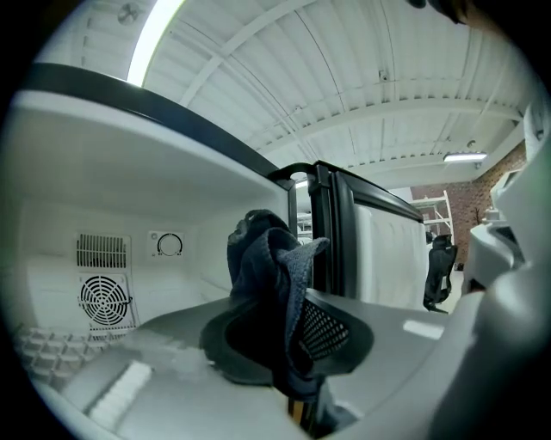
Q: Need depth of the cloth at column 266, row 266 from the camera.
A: 9.0 centimetres
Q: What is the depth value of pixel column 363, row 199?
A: 12.9 centimetres
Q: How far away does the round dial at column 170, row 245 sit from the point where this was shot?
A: 19.2 centimetres
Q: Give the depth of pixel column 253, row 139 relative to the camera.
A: 205.2 centimetres
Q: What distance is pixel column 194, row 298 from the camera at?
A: 20.8 centimetres
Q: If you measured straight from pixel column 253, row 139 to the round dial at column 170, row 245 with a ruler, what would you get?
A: 243.4 centimetres
